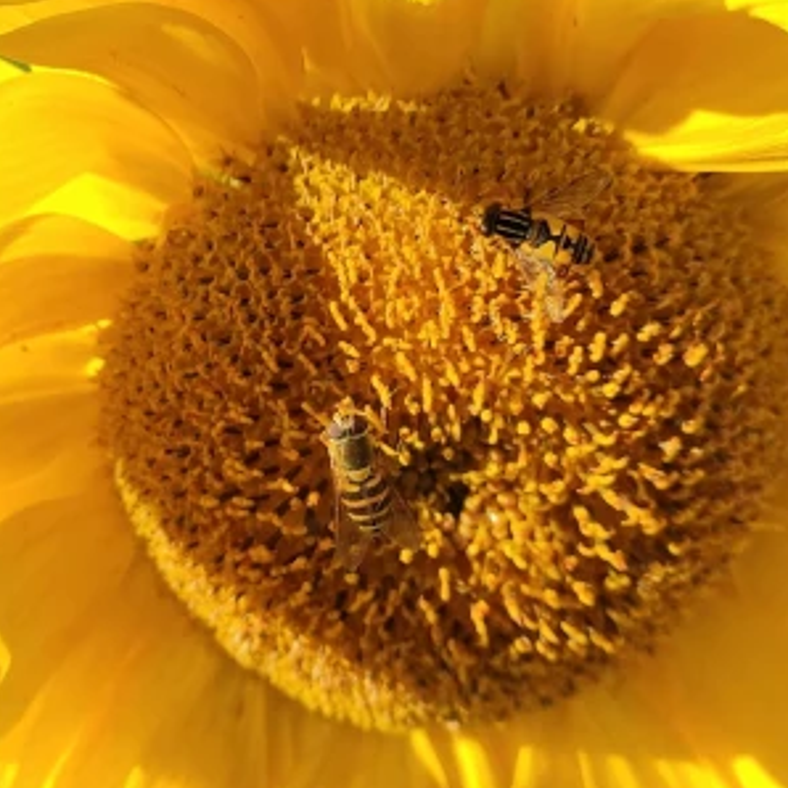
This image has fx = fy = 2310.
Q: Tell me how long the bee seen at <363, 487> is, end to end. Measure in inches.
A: 0.5 in
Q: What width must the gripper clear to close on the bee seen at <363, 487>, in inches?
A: 0.2 in
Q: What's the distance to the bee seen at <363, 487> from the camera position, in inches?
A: 8.2 in
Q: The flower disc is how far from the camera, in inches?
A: 8.4 in
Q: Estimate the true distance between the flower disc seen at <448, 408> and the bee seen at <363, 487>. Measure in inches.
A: 0.4 in
